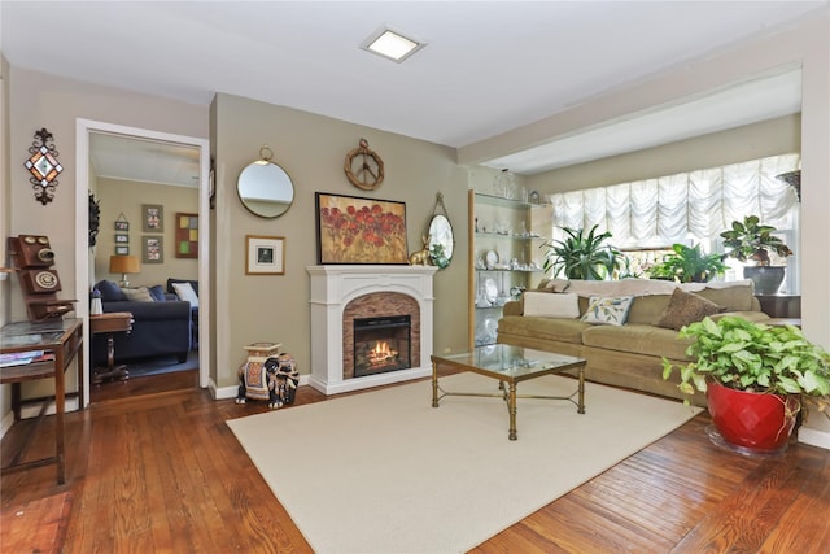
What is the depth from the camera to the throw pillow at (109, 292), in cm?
493.8
